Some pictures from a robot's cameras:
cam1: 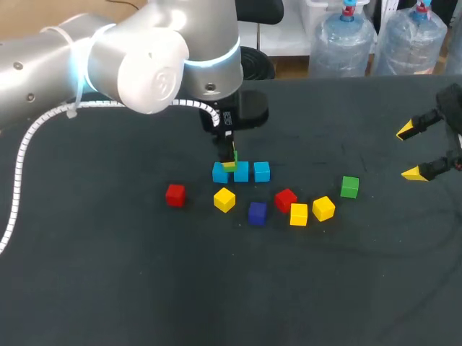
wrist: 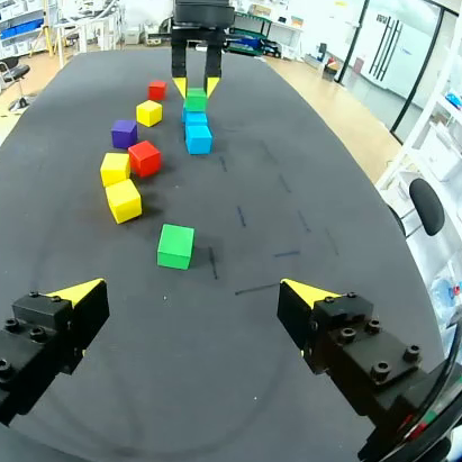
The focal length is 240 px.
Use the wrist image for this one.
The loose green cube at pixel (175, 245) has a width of 3.0 centimeters.
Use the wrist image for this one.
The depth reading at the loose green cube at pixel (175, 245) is 20.7 centimeters.
